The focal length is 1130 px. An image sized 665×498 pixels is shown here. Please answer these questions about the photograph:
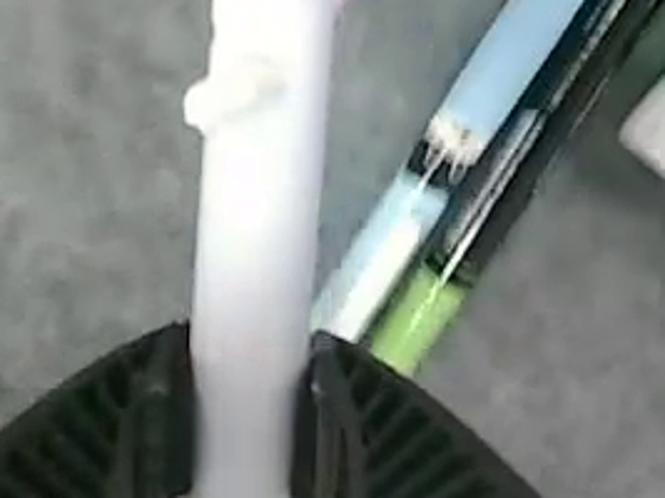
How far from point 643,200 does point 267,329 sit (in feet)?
0.371

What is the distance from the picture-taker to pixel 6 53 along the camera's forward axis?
19.4 cm

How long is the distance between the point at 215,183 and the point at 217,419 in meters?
0.027

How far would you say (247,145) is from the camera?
11.7 centimetres

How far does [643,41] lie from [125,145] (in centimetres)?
9.5

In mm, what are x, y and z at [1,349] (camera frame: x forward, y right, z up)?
(217, -64, -19)

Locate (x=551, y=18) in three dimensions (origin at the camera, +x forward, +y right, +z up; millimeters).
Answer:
(191, 37, 39)

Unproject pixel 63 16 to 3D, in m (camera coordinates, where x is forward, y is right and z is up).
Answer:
(0.193, -0.047, 0.040)

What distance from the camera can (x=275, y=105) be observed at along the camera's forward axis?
0.116 m

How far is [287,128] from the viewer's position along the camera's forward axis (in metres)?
0.117

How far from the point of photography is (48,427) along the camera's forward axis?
11.0cm

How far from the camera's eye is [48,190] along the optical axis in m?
0.205

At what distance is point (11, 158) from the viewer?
0.662 ft

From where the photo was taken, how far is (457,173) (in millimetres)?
201

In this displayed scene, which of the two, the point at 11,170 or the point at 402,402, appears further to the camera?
the point at 11,170

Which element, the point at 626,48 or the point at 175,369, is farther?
the point at 626,48

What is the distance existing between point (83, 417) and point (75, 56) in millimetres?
99

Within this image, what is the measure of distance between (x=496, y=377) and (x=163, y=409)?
0.394 ft

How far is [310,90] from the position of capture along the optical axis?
0.117 m

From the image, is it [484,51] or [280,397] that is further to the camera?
[484,51]

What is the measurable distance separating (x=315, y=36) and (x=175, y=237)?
10.1cm
